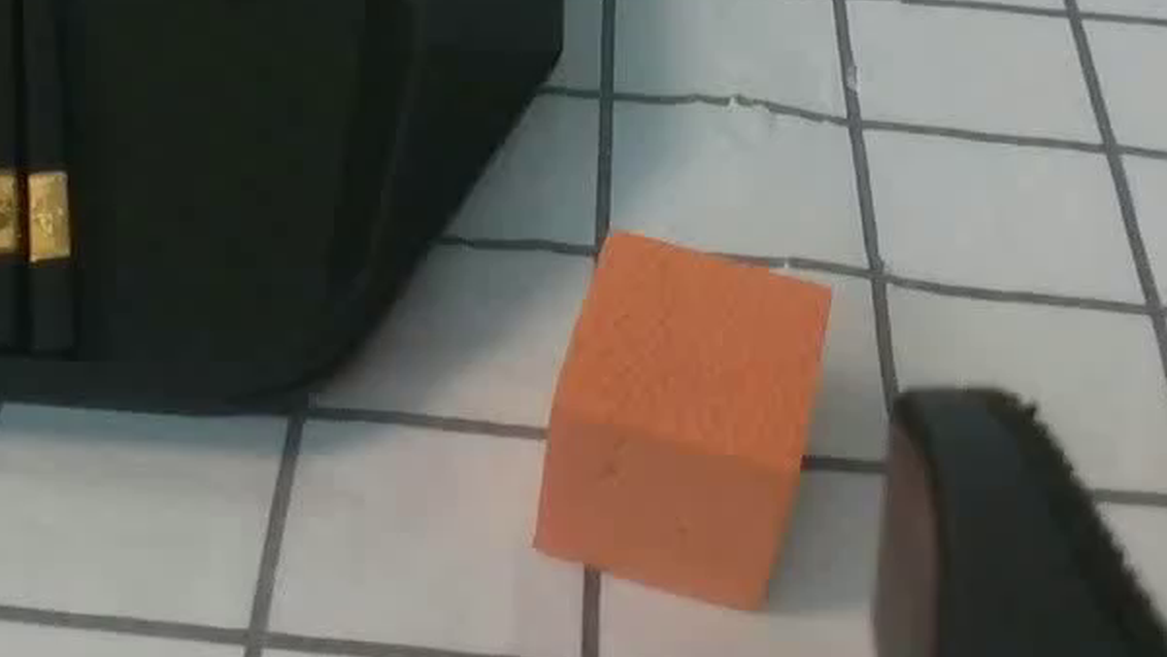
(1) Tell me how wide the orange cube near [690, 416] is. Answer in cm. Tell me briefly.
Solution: The width of the orange cube near [690, 416] is 3.3 cm.
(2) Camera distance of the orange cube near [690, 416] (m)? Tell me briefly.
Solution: The distance from the camera to the orange cube near [690, 416] is 0.227 m.
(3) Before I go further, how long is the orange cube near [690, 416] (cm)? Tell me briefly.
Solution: The longest visible dimension of the orange cube near [690, 416] is 4.6 cm.
